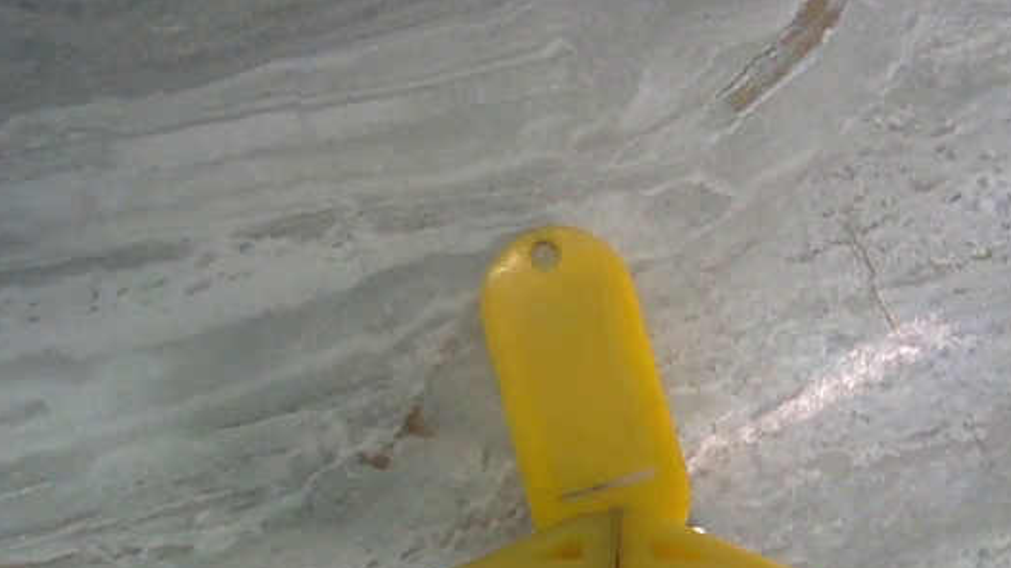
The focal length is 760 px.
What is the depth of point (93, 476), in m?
0.10
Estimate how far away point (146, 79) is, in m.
0.10
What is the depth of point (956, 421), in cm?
12.2
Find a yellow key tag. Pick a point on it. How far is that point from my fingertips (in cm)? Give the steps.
Where the fingertips would meet: at (612, 557), depth ≈ 9.3 cm
Yellow key tag: at (589, 426), depth ≈ 10.7 cm
Ahead = object depth - fingertip depth = 10.7 - 9.3 = 1.4 cm
Right of the fingertips ≈ -0.3 cm
Down from the fingertips ≈ -1.3 cm
Distance = sqrt(ahead^2 + right^2 + down^2) = sqrt(1.4^2 + (-0.3)^2 + (-1.3)^2) = 1.9 cm
